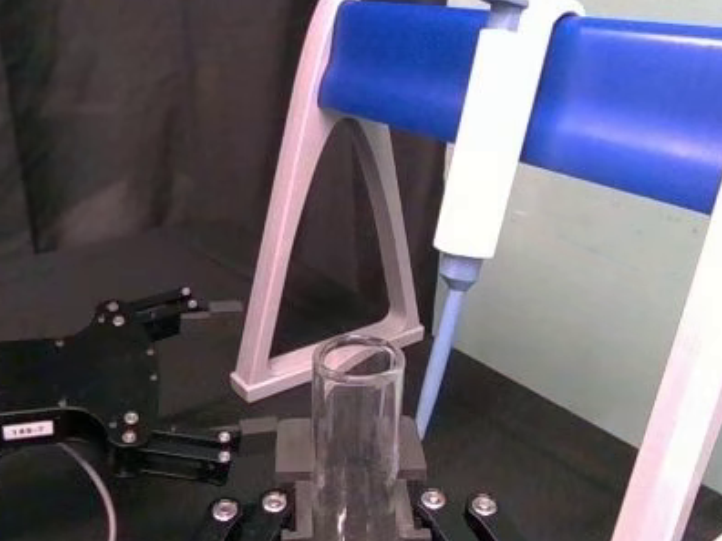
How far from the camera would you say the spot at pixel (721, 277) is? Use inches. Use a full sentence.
Looking through the camera, the spot at pixel (721, 277) is about 10.6 in away.

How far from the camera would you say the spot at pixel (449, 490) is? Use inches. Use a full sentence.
Looking through the camera, the spot at pixel (449, 490) is about 18.0 in away.

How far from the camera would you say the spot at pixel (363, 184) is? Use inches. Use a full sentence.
Looking through the camera, the spot at pixel (363, 184) is about 36.0 in away.

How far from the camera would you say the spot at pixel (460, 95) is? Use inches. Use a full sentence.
Looking through the camera, the spot at pixel (460, 95) is about 14.7 in away.

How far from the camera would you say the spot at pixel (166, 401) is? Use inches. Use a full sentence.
Looking through the camera, the spot at pixel (166, 401) is about 20.3 in away.

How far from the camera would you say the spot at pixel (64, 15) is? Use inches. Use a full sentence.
Looking through the camera, the spot at pixel (64, 15) is about 25.8 in away.

